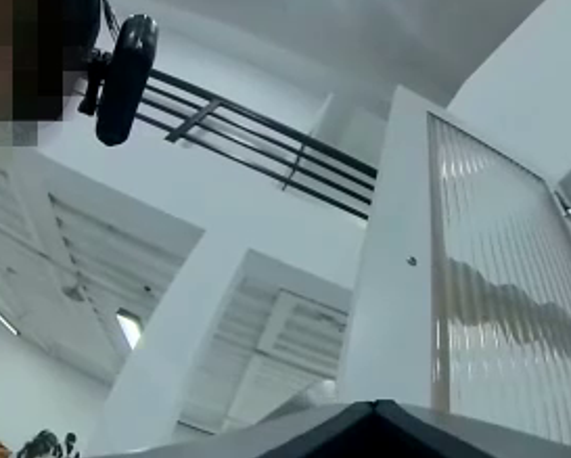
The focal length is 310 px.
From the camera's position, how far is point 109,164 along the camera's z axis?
5.313 ft

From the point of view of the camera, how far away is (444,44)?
356.6 centimetres

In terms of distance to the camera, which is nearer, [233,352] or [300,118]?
[233,352]

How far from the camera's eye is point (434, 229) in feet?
0.715

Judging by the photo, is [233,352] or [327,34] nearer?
[233,352]

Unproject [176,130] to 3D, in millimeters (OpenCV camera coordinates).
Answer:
(-725, -637, 2091)

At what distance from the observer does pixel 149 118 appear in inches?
85.55

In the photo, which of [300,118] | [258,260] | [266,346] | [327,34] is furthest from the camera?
[327,34]

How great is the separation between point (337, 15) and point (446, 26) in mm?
1444

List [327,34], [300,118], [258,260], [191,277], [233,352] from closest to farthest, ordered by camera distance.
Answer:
[191,277]
[258,260]
[233,352]
[300,118]
[327,34]

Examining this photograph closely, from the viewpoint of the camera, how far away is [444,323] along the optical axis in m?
0.163

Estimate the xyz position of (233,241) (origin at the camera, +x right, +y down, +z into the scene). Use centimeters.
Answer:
(-23.9, 5.6, 147.6)

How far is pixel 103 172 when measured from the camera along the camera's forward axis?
62.04 inches

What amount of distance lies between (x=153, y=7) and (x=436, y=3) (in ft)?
11.227

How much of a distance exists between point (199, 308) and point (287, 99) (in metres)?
2.778

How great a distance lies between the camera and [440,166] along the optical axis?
28.7 centimetres

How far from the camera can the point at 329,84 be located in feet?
11.018

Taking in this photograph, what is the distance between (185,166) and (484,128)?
1.526m

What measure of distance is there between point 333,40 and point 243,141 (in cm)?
278.6

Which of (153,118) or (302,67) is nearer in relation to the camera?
(153,118)

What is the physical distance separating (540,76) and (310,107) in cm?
267.9

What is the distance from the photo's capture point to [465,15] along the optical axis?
3.225 metres

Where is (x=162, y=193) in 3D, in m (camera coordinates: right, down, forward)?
(-0.601, -0.173, 1.566)
